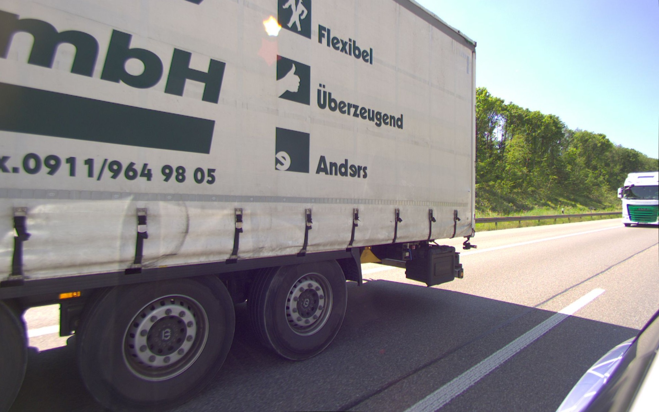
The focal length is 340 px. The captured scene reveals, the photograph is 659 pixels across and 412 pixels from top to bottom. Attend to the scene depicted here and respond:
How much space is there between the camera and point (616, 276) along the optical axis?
712 cm

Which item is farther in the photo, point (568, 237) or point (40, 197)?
point (568, 237)

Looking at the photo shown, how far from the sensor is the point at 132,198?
222 cm

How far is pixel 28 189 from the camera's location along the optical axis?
183 centimetres

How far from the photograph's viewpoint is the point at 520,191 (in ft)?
254

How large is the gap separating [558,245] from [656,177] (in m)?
19.0

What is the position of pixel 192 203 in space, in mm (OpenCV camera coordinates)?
(-1038, 7, 2667)

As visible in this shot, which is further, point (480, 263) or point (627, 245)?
point (627, 245)

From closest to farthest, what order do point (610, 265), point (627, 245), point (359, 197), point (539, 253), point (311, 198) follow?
point (311, 198) → point (359, 197) → point (610, 265) → point (539, 253) → point (627, 245)

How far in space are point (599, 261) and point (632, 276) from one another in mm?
1930

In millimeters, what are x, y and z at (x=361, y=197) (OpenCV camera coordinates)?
(376, -42, 3500)

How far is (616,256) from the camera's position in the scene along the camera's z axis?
32.3 ft

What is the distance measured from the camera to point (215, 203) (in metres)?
2.82

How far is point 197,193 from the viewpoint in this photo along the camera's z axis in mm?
2443

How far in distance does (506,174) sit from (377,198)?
277 feet

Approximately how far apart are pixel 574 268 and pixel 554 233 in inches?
448

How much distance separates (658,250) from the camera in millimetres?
11119

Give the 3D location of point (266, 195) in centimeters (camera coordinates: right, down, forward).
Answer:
(-48, -5, 281)

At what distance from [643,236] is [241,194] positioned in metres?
20.4

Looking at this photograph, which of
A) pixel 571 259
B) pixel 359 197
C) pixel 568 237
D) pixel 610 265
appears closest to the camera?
pixel 359 197

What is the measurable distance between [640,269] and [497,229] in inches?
495

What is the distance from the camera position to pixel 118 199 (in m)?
2.23

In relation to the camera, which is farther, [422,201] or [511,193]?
[511,193]
